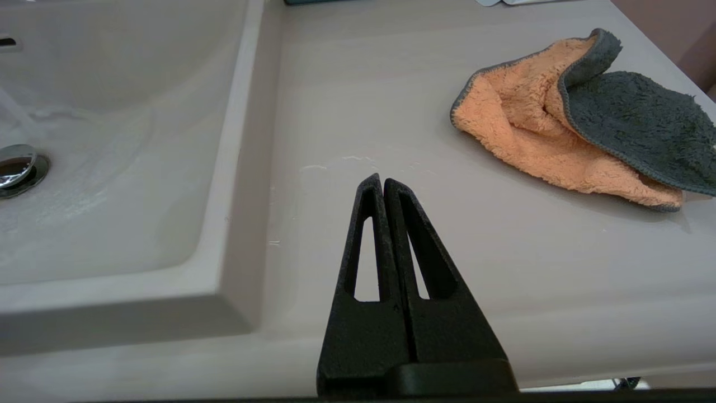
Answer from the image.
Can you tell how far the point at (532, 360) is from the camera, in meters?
0.198 meters or so.

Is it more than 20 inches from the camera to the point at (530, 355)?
No

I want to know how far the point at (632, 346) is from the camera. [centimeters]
About 19.9 centimeters.

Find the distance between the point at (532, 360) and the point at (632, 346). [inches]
It's about 2.3 inches.

